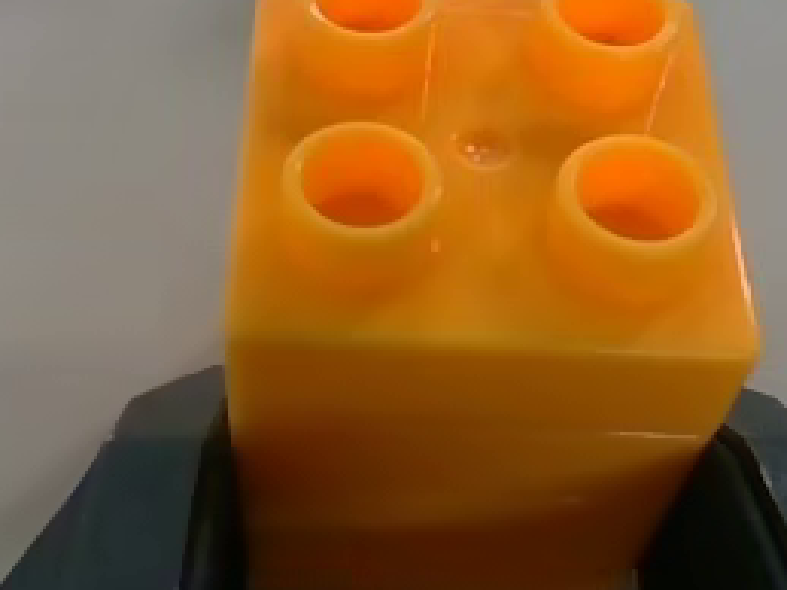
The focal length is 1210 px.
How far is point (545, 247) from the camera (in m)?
0.08
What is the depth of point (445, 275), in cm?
7.5
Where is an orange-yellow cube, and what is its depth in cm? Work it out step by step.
Position in the image: (490, 326)
Edge pixels: (232, 270), (746, 283)
Span in the image = sqrt((746 - 232)^2 + (283 - 270)^2) = 514 px
Physical span ≈ 3.2 cm
Depth = focal length * physical span / span in the image = 1210 * 3.2 / 514 = 7.5 cm
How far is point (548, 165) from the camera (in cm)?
8.1
